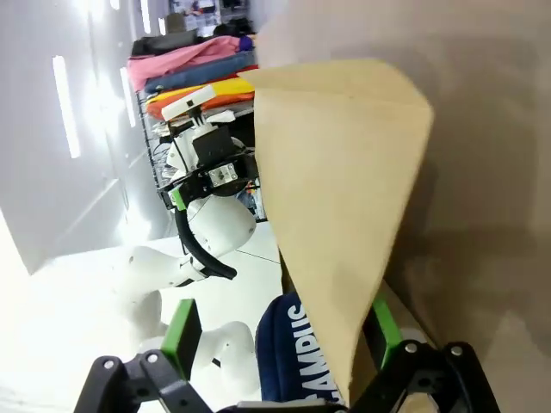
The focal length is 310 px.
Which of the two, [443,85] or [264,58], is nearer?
[443,85]

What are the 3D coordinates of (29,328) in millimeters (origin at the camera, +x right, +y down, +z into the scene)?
(-1983, 929, 1819)

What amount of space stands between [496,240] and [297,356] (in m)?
0.22

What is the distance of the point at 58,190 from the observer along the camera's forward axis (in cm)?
236.3

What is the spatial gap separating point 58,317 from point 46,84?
207.8cm

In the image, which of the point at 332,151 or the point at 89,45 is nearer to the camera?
the point at 332,151

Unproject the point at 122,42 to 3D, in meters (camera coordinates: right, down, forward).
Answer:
(-2.712, -3.014, 4.468)

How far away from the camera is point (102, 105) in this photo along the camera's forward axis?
3.58 metres

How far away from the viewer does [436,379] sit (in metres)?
0.08

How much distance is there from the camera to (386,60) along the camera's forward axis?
0.647 feet

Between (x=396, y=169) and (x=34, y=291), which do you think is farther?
(x=34, y=291)

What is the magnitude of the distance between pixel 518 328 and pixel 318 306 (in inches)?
4.90

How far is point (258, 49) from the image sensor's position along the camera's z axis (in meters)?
0.72

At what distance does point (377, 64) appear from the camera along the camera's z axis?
0.10 metres

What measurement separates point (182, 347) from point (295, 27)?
41.5 cm

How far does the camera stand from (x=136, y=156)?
4.89 meters

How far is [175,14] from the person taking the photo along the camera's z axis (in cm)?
579.3
